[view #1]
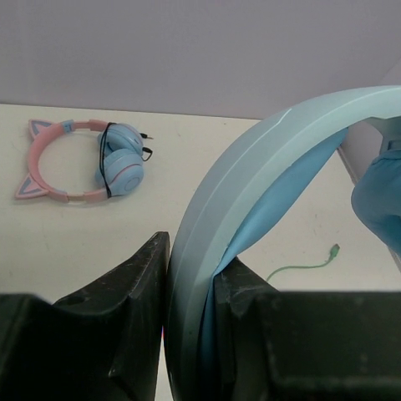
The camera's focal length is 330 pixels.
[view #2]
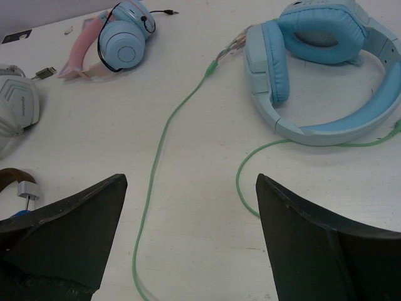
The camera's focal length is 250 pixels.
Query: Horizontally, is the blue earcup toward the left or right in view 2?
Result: Right
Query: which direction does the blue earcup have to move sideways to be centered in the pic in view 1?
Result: Right
